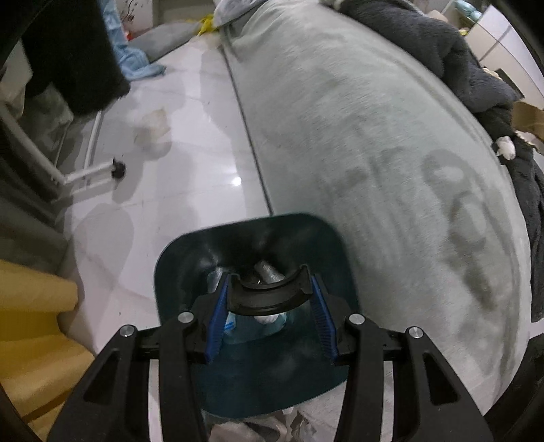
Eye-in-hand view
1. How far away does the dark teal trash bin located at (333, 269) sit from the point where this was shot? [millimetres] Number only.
266
